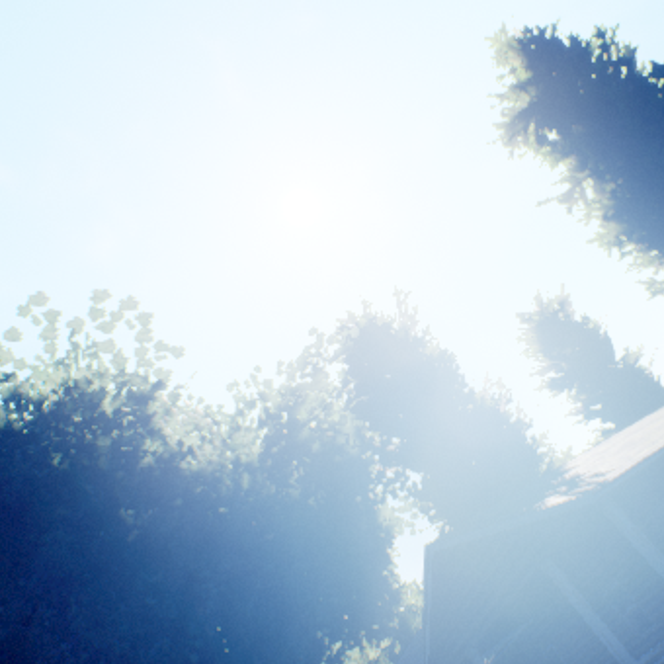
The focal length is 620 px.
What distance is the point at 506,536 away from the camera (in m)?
12.9

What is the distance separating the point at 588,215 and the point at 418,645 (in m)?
30.3

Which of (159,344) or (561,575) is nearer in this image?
(561,575)

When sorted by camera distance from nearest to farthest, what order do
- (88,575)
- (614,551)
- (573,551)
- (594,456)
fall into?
(573,551), (594,456), (614,551), (88,575)

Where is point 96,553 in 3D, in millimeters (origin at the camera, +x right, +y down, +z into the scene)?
(-7465, 7332, 22178)

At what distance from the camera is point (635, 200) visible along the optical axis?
2339 centimetres

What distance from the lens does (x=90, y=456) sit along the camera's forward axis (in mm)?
24394

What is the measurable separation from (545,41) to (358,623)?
2890 centimetres

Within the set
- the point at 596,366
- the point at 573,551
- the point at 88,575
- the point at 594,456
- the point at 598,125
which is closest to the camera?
the point at 573,551

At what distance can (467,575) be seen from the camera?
48.1 feet

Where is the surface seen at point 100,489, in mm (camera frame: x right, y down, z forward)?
(-7749, 5504, 23483)

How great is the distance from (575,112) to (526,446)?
14579 millimetres

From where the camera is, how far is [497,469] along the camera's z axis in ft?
80.3

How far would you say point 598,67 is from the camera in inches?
1019

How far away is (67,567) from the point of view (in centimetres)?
2314

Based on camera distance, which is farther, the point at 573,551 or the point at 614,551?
the point at 614,551

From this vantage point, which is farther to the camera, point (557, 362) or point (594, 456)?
point (557, 362)

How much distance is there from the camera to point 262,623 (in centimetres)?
2676

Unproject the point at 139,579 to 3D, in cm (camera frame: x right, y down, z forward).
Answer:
(-649, 872, 2338)

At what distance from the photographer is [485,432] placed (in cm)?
2646

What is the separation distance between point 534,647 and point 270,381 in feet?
46.7

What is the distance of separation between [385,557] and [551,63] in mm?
24215

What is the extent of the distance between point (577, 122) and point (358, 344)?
13.8 m
